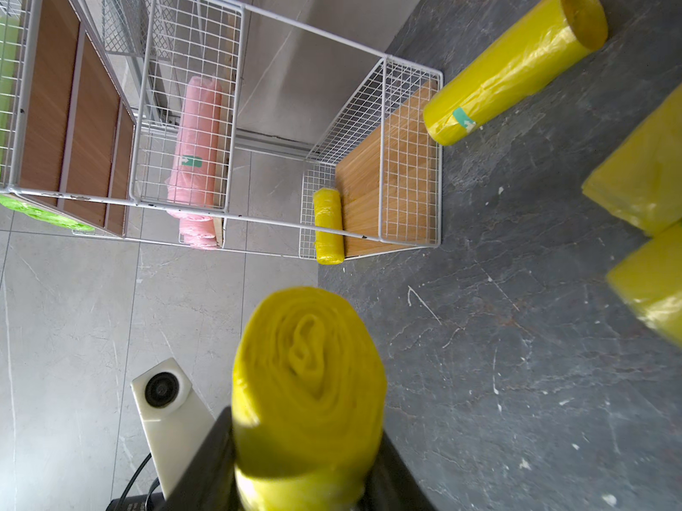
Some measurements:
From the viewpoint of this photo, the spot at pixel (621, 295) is seventeen centimetres away.
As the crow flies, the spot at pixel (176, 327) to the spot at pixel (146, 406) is fifty-two centimetres.
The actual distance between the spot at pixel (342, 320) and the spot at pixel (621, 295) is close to seventeen centimetres.
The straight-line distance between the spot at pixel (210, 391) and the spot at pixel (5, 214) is fifty-seven centimetres.
